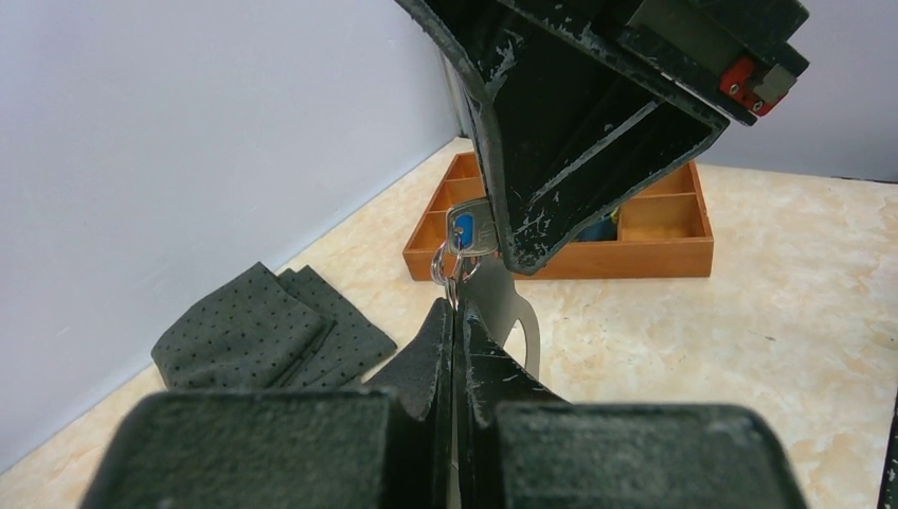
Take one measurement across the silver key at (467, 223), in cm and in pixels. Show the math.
Actual span ≈ 1.9 cm
Edge pixels: (464, 202), (474, 256)
Span in the image = √((474 − 464)² + (256 − 202)²) = 55 px
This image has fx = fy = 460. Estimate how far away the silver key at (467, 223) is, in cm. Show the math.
Depth = focal length × actual span / span in the image = 460 × 1.9 / 55 = 15.9 cm
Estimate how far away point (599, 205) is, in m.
0.14
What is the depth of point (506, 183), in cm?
13.4
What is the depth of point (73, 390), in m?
0.57
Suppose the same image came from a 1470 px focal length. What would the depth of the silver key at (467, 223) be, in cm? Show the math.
Depth = focal length × actual span / span in the image = 1470 × 1.9 / 55 = 50.8 cm
